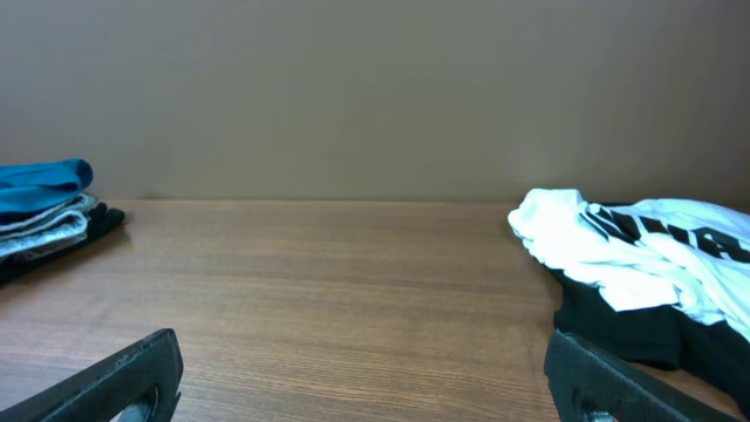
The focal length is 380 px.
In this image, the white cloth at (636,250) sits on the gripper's right.
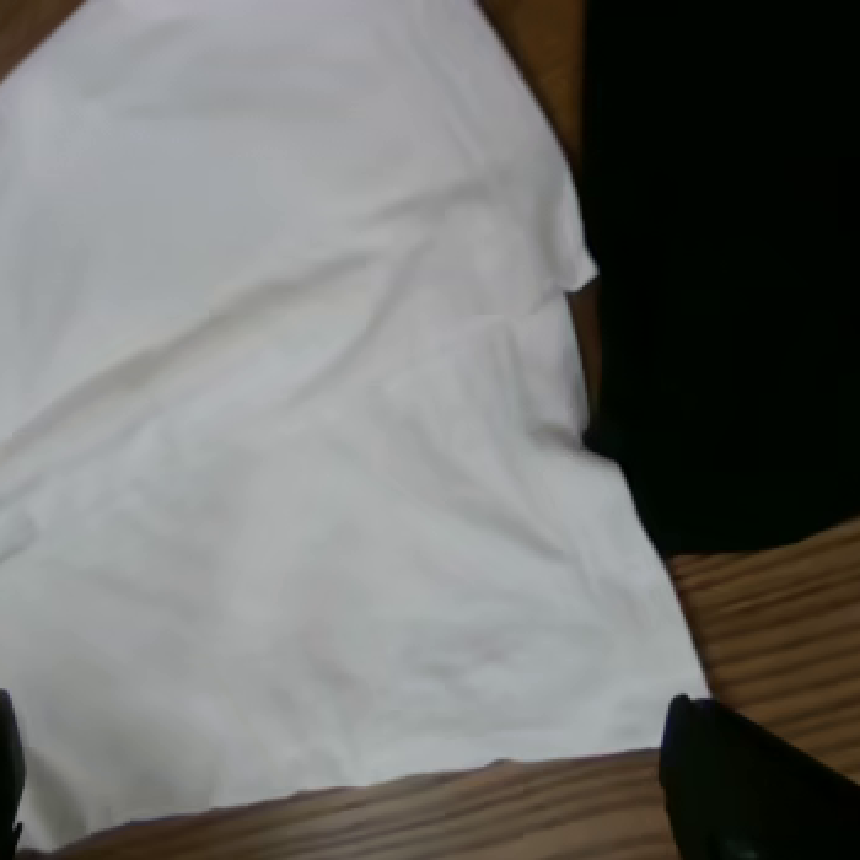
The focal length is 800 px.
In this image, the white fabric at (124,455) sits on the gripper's left.
